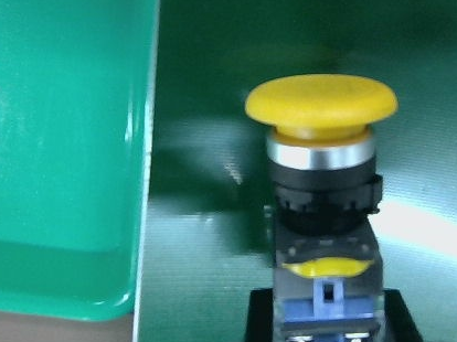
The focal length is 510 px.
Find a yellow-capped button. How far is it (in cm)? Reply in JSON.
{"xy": [308, 106], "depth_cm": 12.1}
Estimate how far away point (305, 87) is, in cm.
13.1
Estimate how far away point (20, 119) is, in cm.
22.5
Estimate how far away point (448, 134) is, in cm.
16.2
